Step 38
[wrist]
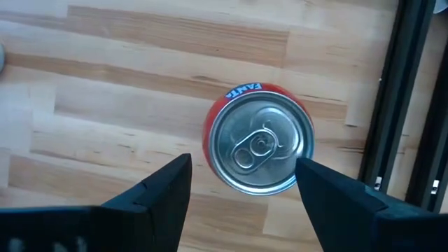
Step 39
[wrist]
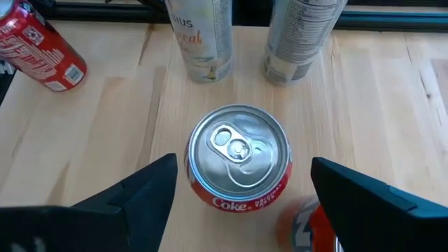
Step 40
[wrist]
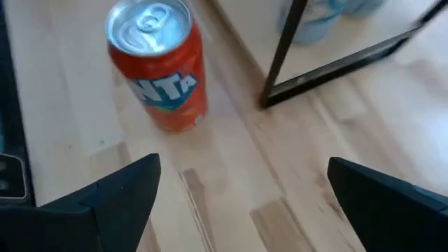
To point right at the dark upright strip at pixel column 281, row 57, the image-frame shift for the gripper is up.
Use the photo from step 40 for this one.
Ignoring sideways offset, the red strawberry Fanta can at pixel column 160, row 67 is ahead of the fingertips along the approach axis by 5.5 cm.
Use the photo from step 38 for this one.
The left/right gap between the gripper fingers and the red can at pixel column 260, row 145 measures 0.8 cm right.
